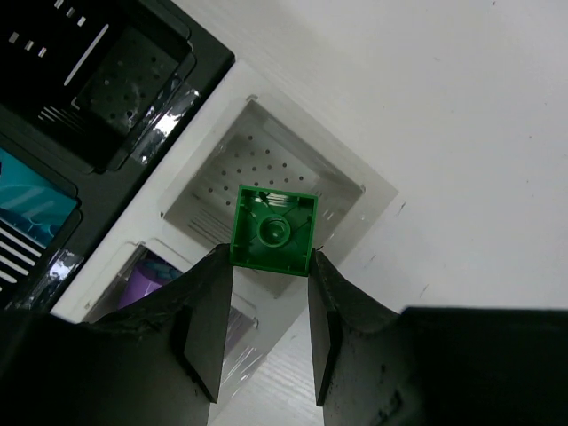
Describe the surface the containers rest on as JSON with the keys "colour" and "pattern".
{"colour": "white", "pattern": "plain"}
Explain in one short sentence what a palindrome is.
A palindrome is a word or phrase that reads the same forwards and backwards.
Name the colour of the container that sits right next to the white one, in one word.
Black
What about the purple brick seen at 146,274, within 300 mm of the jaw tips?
Yes.
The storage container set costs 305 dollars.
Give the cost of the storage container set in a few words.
305 dollars
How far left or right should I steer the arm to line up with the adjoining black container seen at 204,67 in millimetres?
About 32 mm to the left, I think.
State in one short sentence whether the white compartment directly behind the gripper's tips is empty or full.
The white compartment appears empty.
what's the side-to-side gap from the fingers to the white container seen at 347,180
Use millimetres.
That's 40 mm to the right.
